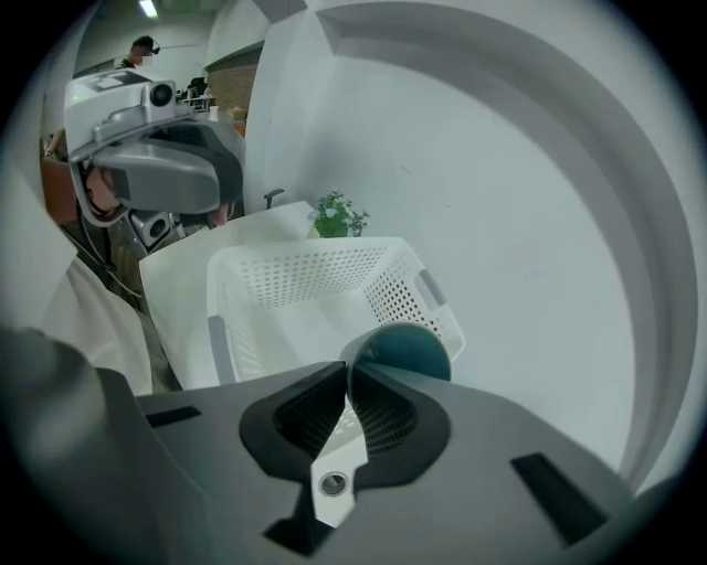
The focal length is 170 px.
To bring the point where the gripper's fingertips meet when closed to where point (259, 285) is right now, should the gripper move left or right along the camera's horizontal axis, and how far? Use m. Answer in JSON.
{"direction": "left", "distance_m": 0.156}

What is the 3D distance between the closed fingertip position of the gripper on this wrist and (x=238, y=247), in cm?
19.2

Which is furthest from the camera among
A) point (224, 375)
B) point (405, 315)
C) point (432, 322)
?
point (405, 315)

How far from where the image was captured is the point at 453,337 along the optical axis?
0.28 metres

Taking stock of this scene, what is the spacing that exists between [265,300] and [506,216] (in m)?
0.62

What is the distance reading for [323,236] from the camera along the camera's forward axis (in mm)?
440

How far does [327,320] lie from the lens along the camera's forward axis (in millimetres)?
395

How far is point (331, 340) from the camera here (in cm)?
37.7

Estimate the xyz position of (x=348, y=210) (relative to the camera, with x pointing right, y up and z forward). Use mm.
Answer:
(-19, 192, 430)

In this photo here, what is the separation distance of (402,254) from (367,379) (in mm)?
300

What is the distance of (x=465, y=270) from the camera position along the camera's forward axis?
46.8cm

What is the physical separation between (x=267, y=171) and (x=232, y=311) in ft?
2.78

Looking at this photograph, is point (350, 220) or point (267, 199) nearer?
point (350, 220)

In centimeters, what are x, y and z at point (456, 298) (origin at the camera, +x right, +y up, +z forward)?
(34.2, -5.8, 51.7)

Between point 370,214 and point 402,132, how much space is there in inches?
12.08

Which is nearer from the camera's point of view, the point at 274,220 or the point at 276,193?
the point at 274,220

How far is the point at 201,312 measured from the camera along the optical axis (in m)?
0.29

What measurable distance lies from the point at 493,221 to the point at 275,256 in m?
0.53

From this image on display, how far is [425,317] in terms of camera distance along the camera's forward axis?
12.89 inches

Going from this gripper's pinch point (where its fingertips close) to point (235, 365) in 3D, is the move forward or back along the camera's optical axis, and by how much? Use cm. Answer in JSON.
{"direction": "forward", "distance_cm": 3.0}

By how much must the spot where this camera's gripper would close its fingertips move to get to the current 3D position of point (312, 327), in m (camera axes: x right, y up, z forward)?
(-0.094, -0.052, 0.266)

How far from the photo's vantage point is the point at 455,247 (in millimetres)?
464

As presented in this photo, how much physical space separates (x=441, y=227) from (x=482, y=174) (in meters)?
0.19

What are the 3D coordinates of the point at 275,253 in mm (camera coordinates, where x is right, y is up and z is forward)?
(-113, 40, 221)

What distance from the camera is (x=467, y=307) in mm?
501

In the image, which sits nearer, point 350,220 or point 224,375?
point 224,375

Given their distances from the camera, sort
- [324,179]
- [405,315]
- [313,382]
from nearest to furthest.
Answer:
1. [313,382]
2. [405,315]
3. [324,179]
